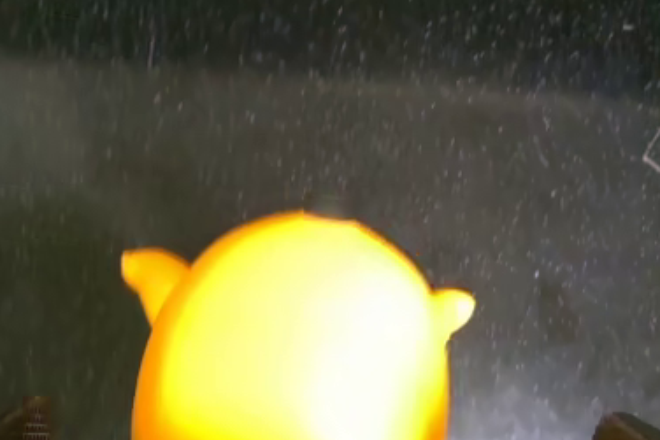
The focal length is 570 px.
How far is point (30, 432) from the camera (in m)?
0.094
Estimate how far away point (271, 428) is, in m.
0.085
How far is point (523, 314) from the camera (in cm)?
22.0
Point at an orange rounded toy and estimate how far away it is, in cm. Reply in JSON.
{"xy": [290, 393], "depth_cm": 8.6}
